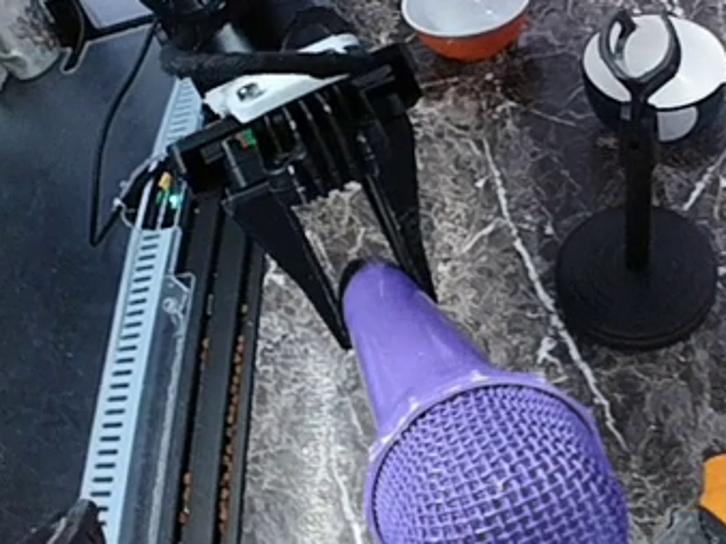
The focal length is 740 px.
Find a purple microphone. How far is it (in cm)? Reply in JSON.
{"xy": [495, 504], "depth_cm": 11.0}
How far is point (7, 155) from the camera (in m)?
0.76
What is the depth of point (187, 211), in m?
0.62
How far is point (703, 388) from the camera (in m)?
0.42
